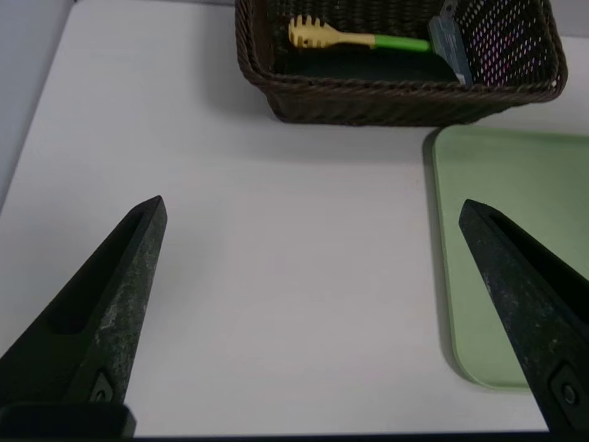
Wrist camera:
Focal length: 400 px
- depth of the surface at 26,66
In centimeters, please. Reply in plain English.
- Approximately 40.8 cm.
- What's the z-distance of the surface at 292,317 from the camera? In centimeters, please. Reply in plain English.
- Close to 35.3 cm.
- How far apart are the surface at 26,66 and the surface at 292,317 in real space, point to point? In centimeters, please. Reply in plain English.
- Straight line: 38.0 cm.
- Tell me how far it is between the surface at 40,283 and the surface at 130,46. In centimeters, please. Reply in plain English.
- Just about 28.9 cm.
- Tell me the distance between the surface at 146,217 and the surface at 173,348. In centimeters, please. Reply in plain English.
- Roughly 25.8 cm in a straight line.
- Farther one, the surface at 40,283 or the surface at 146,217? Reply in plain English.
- The surface at 40,283, it's more distant.
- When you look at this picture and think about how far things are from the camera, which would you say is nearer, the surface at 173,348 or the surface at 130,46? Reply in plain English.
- It looks like the surface at 173,348 is nearer.
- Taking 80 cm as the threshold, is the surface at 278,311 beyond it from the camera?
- Nope.
